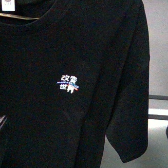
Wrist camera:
Find the distance between the surface at (9, 24) and the camera. Measure in m. 0.269 m
Find the distance between the surface at (87, 79) and the camera. Measure in m. 0.331 m
Find the distance between the surface at (58, 35) and the camera. Measure in m. 0.276 m
Find the distance between the surface at (64, 147) and the camera. Measure in m. 0.417 m
Find the distance between the surface at (38, 15) and the camera. Measure in m. 0.272 m
Find the distance between the surface at (66, 135) and the camera. Measure in m. 0.399 m
Any idea how far the surface at (45, 89) is from the surface at (58, 35)? Measure in m. 0.102 m
Is the surface at (45, 89) nearer than 0.81 m to the camera or not? yes
